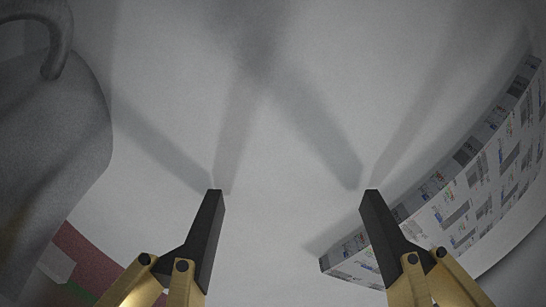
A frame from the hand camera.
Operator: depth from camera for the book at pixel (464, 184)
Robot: ~9.1 centimeters
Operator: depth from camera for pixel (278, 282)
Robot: ~15.4 centimeters
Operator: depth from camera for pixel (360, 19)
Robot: ~6.2 centimeters
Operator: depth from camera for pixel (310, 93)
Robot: ~7.8 centimeters
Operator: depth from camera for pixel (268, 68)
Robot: ~7.3 centimeters
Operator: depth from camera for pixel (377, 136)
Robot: ~8.7 centimeters
